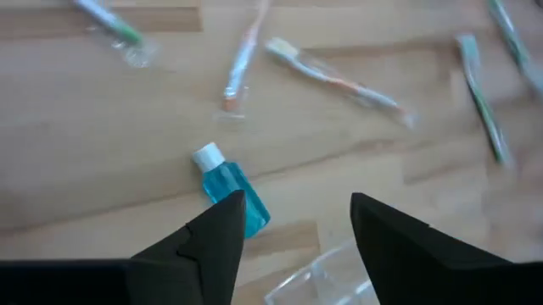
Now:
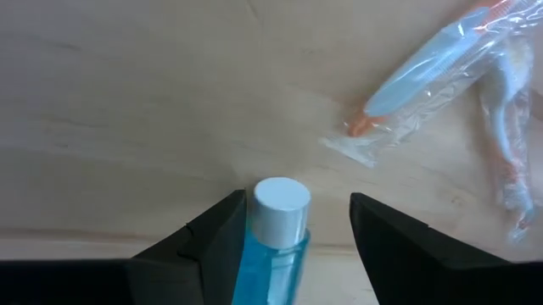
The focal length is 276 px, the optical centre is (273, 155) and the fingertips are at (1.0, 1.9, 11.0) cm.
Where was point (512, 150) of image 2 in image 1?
[328, 75]
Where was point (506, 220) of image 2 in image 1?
[385, 113]
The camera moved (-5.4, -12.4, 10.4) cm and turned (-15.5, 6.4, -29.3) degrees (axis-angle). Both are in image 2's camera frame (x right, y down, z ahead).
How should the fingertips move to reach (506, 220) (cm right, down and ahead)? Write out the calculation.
In image 1: (385, 113)
Lens distortion: small
Corrected for the turn = (385, 113) rotated by (15.5, -6.4, 29.3) degrees = (381, 94)
Parallax in y = 94 - 220 = -126 px
Pixels from centre = 94 - 155 = -61 px
Depth = (focal length · move down - pixels from centre · move ahead) / parallax = (276 · (-12.4) - (-61) · 10.4) / (-126) = (-3422.4 - (-634.4)) / (-126) = -2788 / (-126) = 22.1 cm
Right of the camera ≈ 19.0 cm
Down from the camera ≈ 5.3 cm
From the fingertips = (right, down, depth) - fingertips = (19.0, 5.3, 22.1) - (1.0, 1.9, 11.0) = (18.0, 3.4, 11.1) cm
Between the fingers? no
